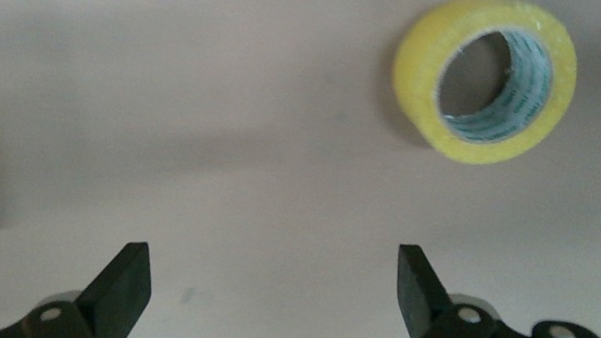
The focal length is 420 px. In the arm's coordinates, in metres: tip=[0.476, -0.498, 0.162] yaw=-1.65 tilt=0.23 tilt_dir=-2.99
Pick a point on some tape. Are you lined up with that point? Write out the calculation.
Tape: pixel (534, 99)
Where the gripper would land: (274, 123)
Offset right in the picture ≈ 0.182 m
Offset up in the picture ≈ 0.023 m
Picture right, in the arm's axes = (cos(yaw), sin(yaw)) = (cos(-1.65), sin(-1.65)) = (-0.079, -0.997)
Picture up, in the arm's axes = (-sin(yaw), cos(yaw)) = (0.997, -0.079)
Move = offset right × picture right + offset up × picture up = 0.182 × (-0.079, -0.997) + 0.023 × (0.997, -0.079) = (0.009, -0.183) m
New position = tip + move = (0.476, -0.498) + (0.009, -0.183) = (0.485, -0.681) m
Distance to move = √(0.009² + (-0.183)²) = 0.183 m
Lined up (within 0.02 m)? 0.183 ≥ 0.02, so no
